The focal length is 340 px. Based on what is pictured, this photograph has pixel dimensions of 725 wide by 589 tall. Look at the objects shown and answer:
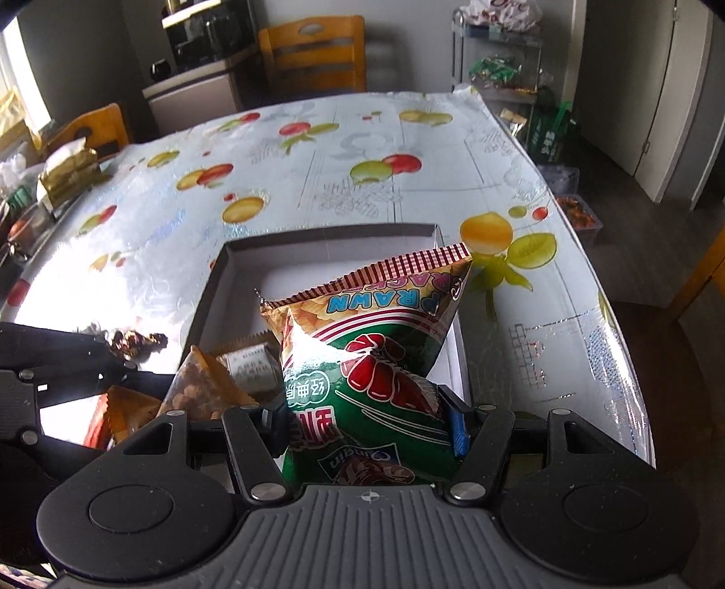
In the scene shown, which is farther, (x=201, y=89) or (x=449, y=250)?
(x=201, y=89)

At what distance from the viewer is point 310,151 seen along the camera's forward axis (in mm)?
452

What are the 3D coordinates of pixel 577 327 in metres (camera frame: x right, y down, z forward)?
(0.159, 0.012, 0.224)

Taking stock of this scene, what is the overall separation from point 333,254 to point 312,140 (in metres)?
0.28

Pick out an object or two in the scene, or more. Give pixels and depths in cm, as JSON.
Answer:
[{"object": "shallow white box", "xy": [326, 239], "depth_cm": 29.1}, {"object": "green prawn cracker bag", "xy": [362, 362], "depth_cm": 10.6}, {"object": "white-labelled packet", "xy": [252, 367], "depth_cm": 21.0}]

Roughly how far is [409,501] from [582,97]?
2.76m

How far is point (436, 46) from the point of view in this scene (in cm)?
107.9

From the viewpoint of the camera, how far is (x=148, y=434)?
71 millimetres

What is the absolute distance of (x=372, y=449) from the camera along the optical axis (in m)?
0.10

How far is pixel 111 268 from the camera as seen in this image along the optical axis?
35.3 centimetres

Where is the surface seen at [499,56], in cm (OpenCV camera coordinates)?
(52.6, -103.6, 100.9)

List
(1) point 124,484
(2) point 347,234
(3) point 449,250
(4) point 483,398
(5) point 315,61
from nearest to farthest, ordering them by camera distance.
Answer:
(1) point 124,484
(3) point 449,250
(4) point 483,398
(2) point 347,234
(5) point 315,61

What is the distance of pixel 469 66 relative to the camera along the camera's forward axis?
3.516ft

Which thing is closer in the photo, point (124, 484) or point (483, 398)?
point (124, 484)

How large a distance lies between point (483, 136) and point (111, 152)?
0.90 meters

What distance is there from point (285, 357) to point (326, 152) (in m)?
0.40

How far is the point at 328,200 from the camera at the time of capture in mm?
370

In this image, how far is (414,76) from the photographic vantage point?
1207 mm
